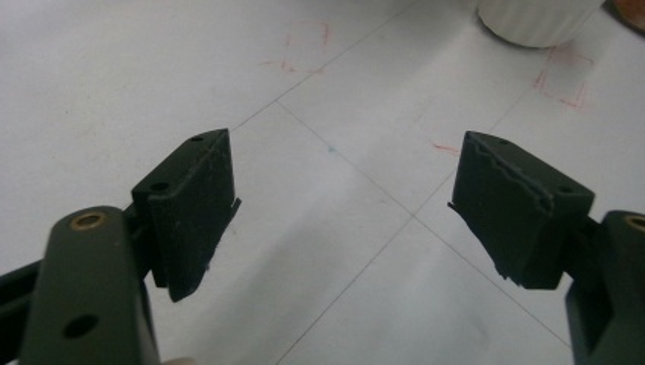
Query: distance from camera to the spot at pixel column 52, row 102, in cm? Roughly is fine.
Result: 17cm.
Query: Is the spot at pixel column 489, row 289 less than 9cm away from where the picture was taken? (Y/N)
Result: N.
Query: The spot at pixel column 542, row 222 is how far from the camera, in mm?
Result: 71mm.
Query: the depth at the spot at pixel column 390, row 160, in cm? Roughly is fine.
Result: 16cm.
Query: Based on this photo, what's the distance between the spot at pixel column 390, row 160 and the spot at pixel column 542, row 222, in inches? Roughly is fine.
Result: 4in.
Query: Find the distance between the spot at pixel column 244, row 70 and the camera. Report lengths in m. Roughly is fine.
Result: 0.19m.
